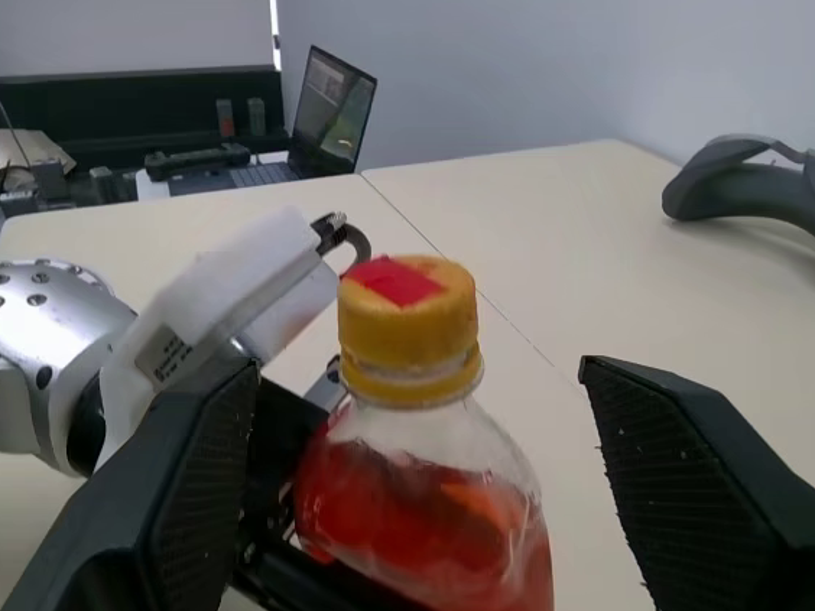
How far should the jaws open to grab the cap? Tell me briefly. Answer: The cap: about 2.6 centimeters.
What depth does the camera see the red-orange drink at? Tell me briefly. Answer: Roughly 12.0 centimeters from the viewpoint.
